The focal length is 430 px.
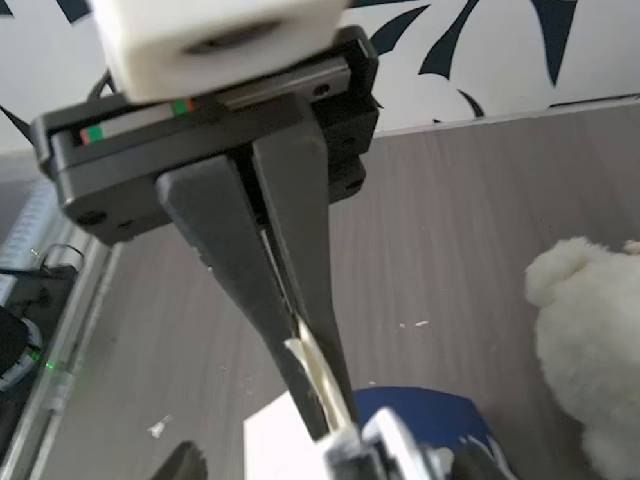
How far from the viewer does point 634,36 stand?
49.8 cm

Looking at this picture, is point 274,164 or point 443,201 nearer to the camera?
point 274,164

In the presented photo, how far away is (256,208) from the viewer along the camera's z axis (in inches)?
4.88

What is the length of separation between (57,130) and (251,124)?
51 mm

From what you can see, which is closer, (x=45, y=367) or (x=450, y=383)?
(x=450, y=383)

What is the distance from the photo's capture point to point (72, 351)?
45.4 centimetres

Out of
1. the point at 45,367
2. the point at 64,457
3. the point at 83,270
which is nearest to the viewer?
the point at 64,457

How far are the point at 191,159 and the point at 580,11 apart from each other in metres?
0.55

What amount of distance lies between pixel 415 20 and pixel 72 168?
47.8 cm

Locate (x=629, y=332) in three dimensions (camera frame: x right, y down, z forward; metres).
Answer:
(0.188, 0.052, 0.255)

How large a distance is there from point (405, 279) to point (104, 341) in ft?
1.01

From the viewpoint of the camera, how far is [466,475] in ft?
0.28

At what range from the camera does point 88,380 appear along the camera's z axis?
0.43 m

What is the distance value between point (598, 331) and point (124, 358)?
0.41 meters

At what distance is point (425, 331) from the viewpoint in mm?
384

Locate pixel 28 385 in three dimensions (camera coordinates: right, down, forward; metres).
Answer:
(-0.272, 0.126, 0.426)

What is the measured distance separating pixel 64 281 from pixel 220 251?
45.1 centimetres

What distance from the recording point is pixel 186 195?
0.12 m

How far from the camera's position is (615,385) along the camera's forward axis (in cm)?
25.9

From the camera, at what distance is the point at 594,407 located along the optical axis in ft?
0.89

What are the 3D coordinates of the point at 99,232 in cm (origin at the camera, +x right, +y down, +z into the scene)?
(-6.1, -0.2, 12.5)

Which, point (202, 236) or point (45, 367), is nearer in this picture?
point (202, 236)

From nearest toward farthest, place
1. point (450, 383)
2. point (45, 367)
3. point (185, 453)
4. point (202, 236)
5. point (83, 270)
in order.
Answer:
point (185, 453)
point (202, 236)
point (450, 383)
point (45, 367)
point (83, 270)
